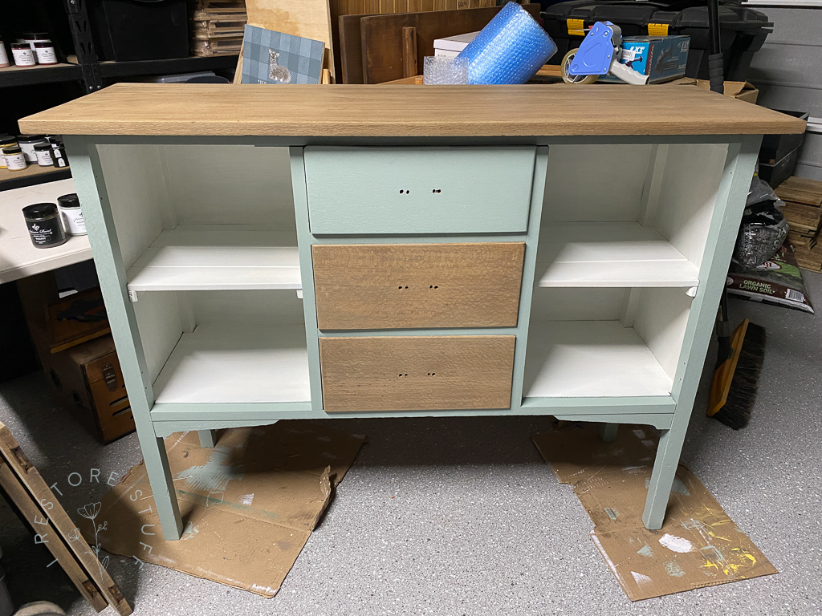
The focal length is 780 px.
- When you look at this picture and think about how far things are from the camera, which would you say is nearer, the cardboard box at pixel (656, 56) or the silky oak sideboard at pixel (411, 250)?
- The silky oak sideboard
- Could you estimate how far the paint splattered cardboard at pixel (234, 503) is from the camera?
- About 1.71 m
- I'd like the distance from the camera to the mint green cabinet leg at pixel (122, 326).
- About 1.39 m
- Estimate how far from the lens the surface at (404, 459) is.
- About 1.87 m
- What's the range from the camera to the surface at (630, 472)?
- About 1.81 m
- How much distance separates the camera from the surface at (557, 341)?
- About 1.72 m
